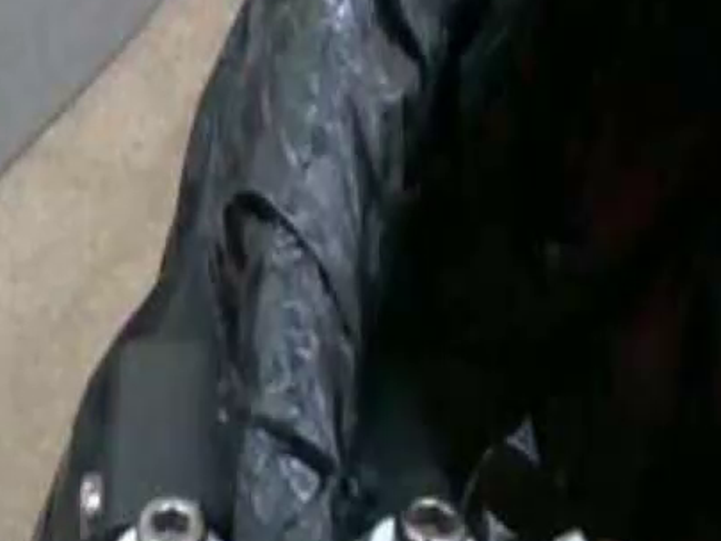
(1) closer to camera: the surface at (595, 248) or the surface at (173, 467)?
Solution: The surface at (173, 467).
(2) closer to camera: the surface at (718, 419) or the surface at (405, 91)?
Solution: The surface at (405, 91).
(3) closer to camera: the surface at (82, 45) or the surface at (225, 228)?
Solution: The surface at (225, 228).
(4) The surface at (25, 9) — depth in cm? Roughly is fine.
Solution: 63 centimeters.
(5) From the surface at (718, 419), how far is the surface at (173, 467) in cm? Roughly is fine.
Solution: 18 centimeters.
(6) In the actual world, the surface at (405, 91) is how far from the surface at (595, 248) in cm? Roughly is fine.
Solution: 10 centimeters.
